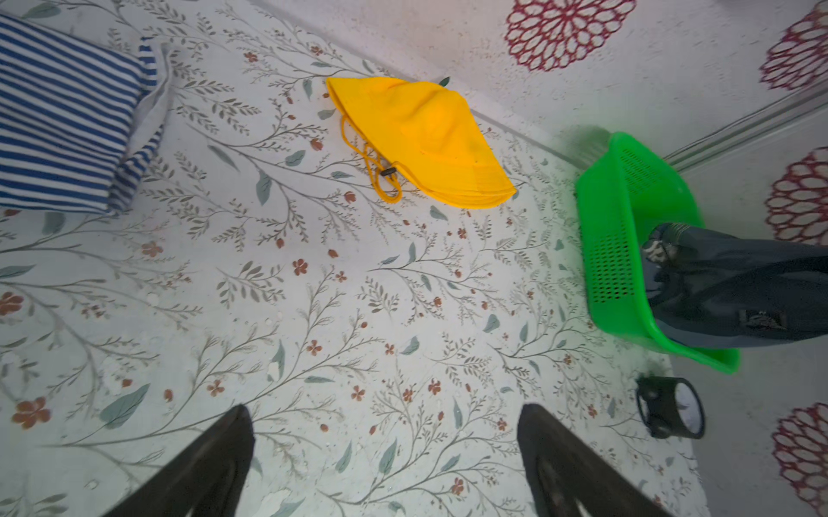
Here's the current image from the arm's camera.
**Question:** which way should the gripper go, right or left, to line up with the yellow cloth hat?
**Answer:** right

**Question:** From the camera's view, does the gripper sit left or right of the blue cloth at pixel (84,98)?
**Answer:** right

**Question:** When the yellow cloth hat is the comparison point, does the blue cloth at pixel (84,98) sit farther from the camera or closer to it?
**Answer:** closer

**Question:** To avoid the yellow cloth hat, does the gripper need to move down or up in the image?
**Answer:** down

